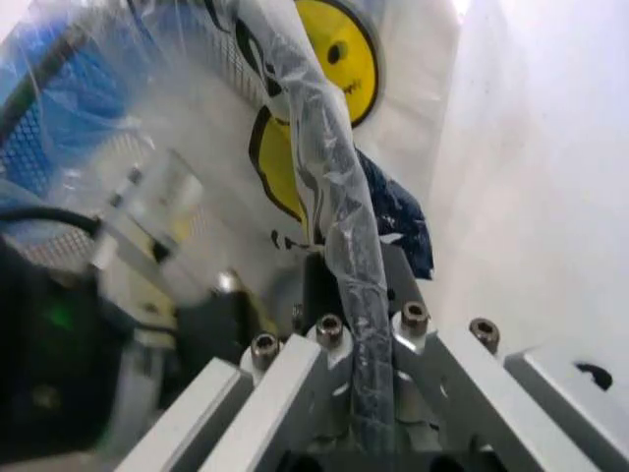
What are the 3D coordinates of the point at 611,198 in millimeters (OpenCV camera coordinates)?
(327, -31, 342)

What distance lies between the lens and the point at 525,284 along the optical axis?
40.0 centimetres

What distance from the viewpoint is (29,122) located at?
15.2 cm

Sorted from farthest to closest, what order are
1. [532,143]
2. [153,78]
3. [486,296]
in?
[486,296], [532,143], [153,78]

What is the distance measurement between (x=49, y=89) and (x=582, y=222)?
18.96 inches

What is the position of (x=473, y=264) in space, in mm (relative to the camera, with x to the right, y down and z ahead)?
(210, 26, 411)

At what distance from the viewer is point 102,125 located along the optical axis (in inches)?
6.15

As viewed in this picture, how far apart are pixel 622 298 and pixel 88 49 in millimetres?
535

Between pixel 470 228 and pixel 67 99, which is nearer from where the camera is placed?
pixel 67 99

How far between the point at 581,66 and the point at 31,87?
43.8 centimetres

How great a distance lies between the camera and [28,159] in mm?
158

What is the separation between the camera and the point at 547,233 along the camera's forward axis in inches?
14.66

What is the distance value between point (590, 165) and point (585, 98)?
55 millimetres

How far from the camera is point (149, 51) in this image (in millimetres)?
136

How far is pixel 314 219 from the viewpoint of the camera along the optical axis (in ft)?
0.379

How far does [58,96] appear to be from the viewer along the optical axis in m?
0.149

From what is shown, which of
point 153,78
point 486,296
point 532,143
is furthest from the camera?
point 486,296

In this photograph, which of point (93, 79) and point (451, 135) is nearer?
point (93, 79)

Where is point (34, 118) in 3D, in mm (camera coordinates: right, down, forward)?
(-133, -43, 151)

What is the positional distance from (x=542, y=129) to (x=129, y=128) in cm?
38.9

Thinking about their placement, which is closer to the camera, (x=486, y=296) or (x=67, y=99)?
(x=67, y=99)

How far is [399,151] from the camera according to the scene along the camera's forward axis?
364 millimetres

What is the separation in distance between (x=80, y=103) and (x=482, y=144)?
0.374m
